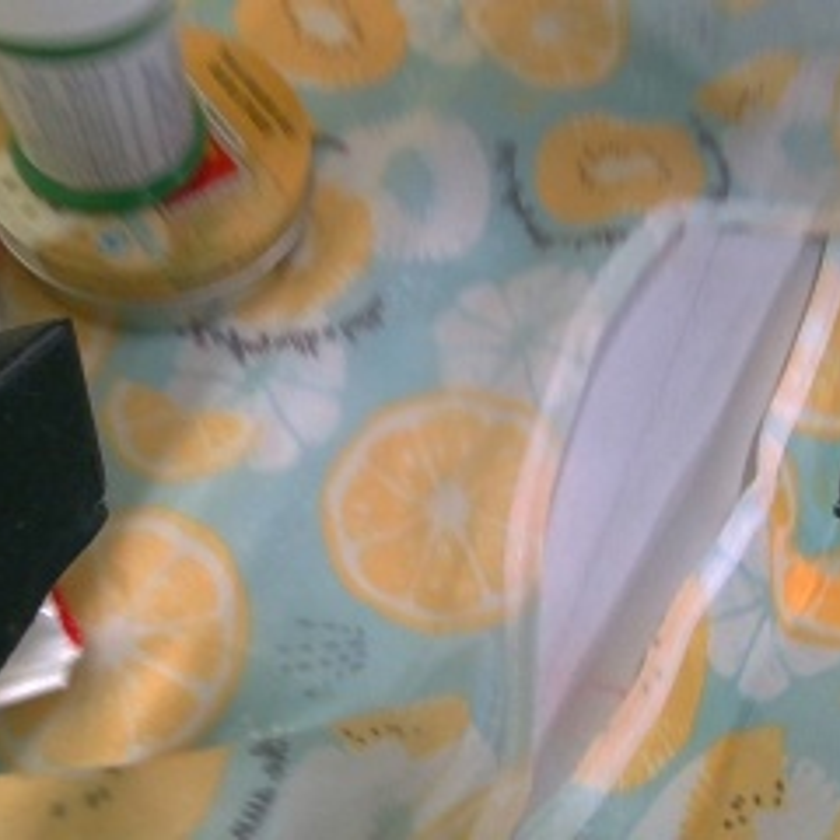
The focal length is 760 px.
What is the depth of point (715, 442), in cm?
17.8
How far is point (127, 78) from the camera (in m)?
0.131
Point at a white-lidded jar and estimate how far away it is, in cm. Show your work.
Location: (96, 103)
Endpoints: (5, 105), (197, 105)
Size in pixels = 197 - 5 = 192 px
Real size ≈ 3.4 cm
Distance from the camera = focal length × real size / size in pixels = 760 × 3.4 / 192 = 13.5 cm
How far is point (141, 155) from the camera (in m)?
0.146
